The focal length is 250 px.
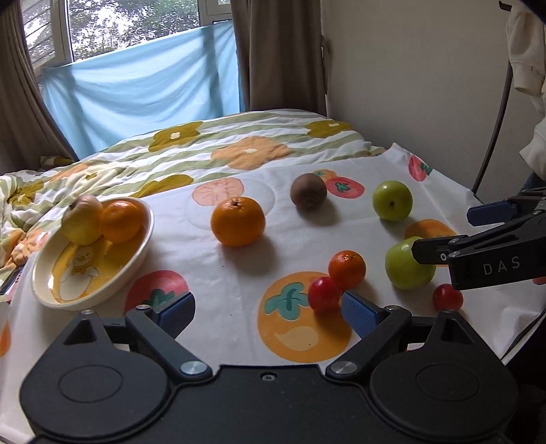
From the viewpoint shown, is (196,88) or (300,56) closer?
(300,56)

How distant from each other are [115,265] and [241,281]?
161 mm

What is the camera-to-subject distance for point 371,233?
11.67 inches

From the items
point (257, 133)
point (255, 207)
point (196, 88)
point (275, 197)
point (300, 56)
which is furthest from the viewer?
point (196, 88)

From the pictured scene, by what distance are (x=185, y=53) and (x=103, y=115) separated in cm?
64.5

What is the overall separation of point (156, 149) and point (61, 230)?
2.831 ft

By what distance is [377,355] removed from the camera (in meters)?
0.07

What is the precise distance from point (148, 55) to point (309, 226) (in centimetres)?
154.6

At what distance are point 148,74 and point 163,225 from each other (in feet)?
4.67

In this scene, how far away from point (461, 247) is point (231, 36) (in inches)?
66.14

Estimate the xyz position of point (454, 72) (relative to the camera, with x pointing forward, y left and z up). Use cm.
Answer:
(53.2, -60.8, 54.1)

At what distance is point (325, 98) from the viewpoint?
1.38m

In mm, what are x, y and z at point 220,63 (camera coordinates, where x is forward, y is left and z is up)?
(1295, 301, 1084)

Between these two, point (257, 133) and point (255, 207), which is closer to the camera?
point (255, 207)

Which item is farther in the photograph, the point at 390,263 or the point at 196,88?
the point at 196,88

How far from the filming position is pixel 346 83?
1.14 metres

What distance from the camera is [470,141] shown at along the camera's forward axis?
593mm

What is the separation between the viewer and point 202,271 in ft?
0.88

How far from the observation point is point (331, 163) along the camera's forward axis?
43.5cm

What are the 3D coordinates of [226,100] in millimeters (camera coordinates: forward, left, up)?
(1468, 279, 884)

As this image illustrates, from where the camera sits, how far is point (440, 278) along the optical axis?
9.24 inches

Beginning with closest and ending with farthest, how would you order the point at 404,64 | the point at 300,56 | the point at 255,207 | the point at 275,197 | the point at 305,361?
the point at 305,361, the point at 255,207, the point at 275,197, the point at 404,64, the point at 300,56

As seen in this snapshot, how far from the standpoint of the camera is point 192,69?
4.156ft
